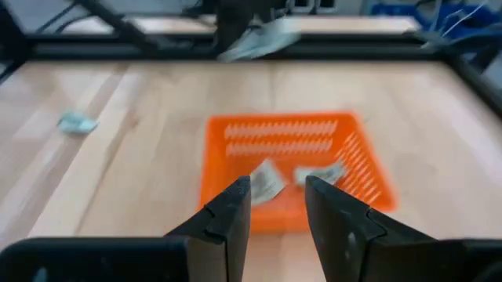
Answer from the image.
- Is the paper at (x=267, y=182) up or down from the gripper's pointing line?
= down
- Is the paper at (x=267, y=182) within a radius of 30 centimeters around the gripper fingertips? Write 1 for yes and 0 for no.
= 1
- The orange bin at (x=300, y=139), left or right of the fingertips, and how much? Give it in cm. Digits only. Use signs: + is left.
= -4.1
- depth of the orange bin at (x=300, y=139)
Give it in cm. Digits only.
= 27.8
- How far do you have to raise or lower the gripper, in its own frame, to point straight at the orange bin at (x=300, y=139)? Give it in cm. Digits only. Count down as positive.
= 3.9
